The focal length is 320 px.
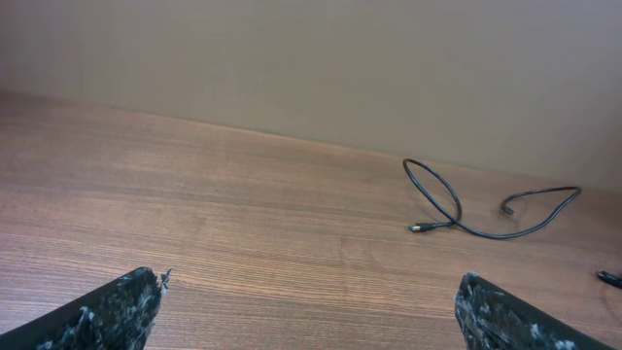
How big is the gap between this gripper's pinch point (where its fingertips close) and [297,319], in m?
0.21

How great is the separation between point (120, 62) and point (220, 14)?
201 millimetres

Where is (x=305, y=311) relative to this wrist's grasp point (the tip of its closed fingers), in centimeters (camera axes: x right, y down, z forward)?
(-0.5, 9.1, 19.4)

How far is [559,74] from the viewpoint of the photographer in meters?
0.58

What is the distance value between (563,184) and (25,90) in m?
1.11

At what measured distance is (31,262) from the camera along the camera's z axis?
27.8 centimetres

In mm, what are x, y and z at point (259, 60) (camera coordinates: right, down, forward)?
(-93, -204, 557)

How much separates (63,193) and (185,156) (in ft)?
0.54

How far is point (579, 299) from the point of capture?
1.230 ft

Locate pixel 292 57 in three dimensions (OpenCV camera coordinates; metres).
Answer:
(-0.035, -0.208, 0.556)

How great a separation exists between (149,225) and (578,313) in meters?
0.49

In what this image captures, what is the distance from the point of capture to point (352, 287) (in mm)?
325

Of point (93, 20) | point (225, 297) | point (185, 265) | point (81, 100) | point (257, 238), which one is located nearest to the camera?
point (225, 297)

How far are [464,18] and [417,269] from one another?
429mm

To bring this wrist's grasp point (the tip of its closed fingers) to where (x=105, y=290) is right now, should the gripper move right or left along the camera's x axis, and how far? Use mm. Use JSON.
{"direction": "left", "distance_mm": 48}

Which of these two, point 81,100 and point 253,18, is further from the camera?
point 81,100

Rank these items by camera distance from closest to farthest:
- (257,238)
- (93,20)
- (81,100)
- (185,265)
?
(185,265) → (257,238) → (93,20) → (81,100)

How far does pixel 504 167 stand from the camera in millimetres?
677

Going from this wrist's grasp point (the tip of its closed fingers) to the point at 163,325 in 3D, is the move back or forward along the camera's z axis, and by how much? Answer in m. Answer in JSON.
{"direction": "forward", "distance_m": 0.157}

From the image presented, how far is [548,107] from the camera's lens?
609 mm

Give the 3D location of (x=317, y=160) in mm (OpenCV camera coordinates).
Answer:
(10, -26, 560)

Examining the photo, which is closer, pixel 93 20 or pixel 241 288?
pixel 241 288

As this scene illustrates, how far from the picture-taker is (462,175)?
2.062ft

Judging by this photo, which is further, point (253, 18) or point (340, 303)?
point (253, 18)

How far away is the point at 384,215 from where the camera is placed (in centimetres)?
45.1

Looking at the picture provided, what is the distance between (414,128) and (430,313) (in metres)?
0.40

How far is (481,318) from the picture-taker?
8.3 cm
